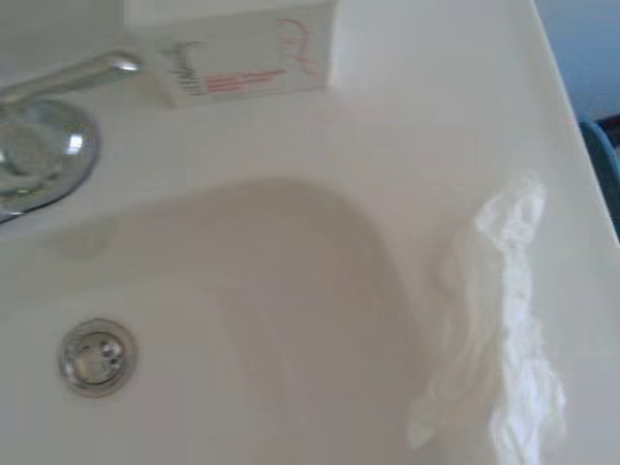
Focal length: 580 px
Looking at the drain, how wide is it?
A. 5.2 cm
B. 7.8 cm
A
